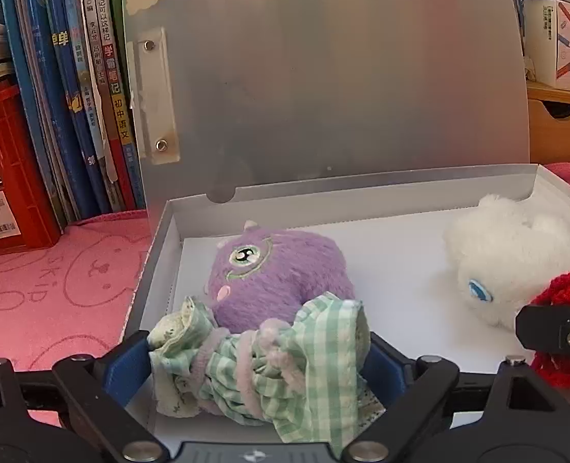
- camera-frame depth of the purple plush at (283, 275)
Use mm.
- 170 millimeters
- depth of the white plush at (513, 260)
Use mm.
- 164 millimeters
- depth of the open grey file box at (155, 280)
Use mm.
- 191 millimeters
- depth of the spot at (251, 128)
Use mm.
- 264 millimeters
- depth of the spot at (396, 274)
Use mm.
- 216 millimeters
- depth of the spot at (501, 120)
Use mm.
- 273 millimeters
